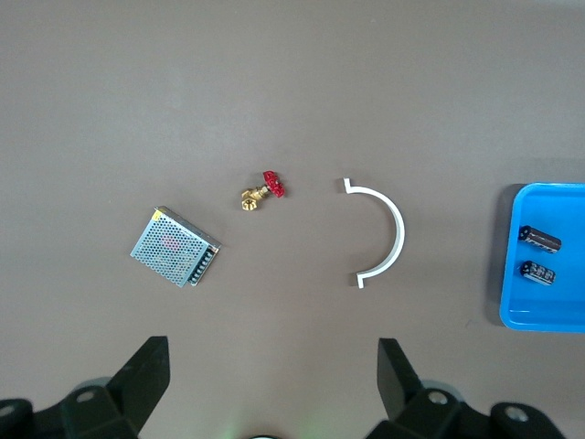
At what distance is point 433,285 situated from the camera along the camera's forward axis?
2.149 feet

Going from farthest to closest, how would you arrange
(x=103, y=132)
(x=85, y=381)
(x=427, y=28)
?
1. (x=85, y=381)
2. (x=103, y=132)
3. (x=427, y=28)

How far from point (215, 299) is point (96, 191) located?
29.7cm

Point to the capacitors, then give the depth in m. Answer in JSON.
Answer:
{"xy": [541, 238], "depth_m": 0.604}

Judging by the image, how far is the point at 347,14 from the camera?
1.925 feet

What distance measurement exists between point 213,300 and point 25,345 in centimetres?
39.7

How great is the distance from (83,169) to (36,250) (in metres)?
0.186

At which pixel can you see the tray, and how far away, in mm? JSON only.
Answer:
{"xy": [548, 315], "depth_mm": 646}

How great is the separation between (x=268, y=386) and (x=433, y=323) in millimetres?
344

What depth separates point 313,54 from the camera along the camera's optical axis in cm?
59.9

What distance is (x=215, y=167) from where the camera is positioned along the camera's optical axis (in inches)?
25.00

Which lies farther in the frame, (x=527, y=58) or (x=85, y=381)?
(x=85, y=381)

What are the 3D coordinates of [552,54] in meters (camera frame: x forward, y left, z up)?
(0.586, -0.428, 0.281)

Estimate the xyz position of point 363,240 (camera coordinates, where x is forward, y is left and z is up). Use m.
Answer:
(0.646, -0.124, -0.030)

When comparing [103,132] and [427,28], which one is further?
[103,132]

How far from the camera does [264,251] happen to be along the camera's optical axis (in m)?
0.656

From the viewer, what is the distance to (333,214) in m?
0.640

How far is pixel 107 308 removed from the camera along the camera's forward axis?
0.685 meters

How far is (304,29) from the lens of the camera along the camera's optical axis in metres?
0.593
